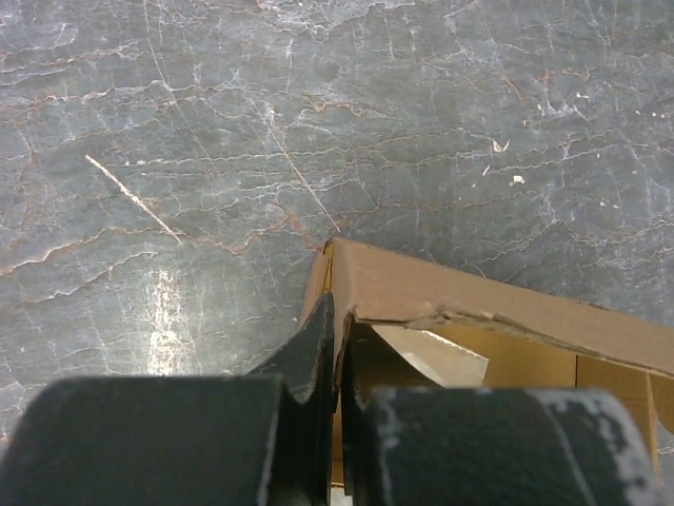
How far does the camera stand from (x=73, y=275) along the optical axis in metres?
0.219

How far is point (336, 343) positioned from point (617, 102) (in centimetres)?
29.1

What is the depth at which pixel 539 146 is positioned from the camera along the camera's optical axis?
270 millimetres

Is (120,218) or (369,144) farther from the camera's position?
(369,144)

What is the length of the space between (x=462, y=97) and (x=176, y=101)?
0.173 metres

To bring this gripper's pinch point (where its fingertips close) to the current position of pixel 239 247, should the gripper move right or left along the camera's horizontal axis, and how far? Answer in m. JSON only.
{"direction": "left", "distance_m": 0.057}

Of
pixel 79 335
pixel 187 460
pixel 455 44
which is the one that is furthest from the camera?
pixel 455 44

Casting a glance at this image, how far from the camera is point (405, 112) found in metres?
0.254

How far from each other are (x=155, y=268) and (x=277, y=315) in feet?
0.236

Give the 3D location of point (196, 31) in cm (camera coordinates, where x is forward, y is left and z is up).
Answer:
(23.4, 8.4, 12.7)

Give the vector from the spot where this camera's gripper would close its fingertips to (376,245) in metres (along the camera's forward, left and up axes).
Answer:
(0.099, -0.022, 0.025)

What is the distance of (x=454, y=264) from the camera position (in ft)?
0.842

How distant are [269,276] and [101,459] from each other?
0.208m

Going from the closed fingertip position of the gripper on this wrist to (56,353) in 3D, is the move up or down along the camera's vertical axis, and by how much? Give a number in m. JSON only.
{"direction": "down", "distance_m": 0.033}

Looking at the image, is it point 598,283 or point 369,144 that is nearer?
point 369,144

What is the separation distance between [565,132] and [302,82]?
17.6cm

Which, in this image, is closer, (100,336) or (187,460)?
(187,460)

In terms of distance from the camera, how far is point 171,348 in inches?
8.90

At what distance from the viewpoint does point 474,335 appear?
0.797ft

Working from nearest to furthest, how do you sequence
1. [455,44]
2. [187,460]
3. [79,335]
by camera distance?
[187,460]
[79,335]
[455,44]

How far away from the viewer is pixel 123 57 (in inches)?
8.92

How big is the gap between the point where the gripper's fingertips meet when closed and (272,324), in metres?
0.097

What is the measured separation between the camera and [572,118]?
0.275 m

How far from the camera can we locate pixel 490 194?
0.262 m

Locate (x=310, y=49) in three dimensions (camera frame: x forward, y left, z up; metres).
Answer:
(0.245, 0.020, 0.122)

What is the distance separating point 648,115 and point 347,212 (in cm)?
22.7

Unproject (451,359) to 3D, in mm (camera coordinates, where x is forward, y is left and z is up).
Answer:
(240, -63, -62)
